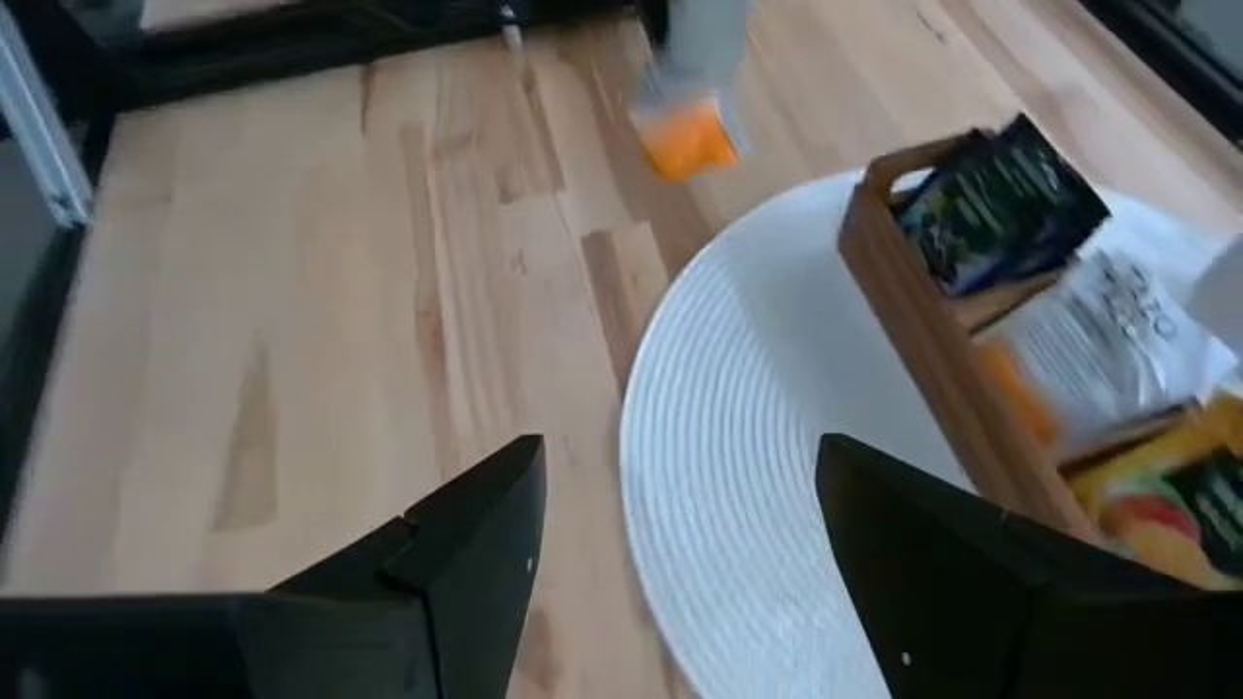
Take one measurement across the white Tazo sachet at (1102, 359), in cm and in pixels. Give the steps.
Actual size ≈ 6.3 cm
Endpoints: (1051, 290), (1144, 414)
Apparent size = sqrt((1144 - 1051)^2 + (414 - 290)^2) = 155 px
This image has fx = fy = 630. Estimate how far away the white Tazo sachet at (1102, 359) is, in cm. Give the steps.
Depth = focal length * actual size / apparent size = 630 * 6.3 / 155 = 25.6 cm
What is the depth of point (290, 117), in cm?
46.5
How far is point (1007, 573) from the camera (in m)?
0.061
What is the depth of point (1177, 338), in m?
0.257
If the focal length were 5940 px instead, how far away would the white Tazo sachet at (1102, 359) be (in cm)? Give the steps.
Depth = focal length * actual size / apparent size = 5940 * 6.3 / 155 = 241.4 cm
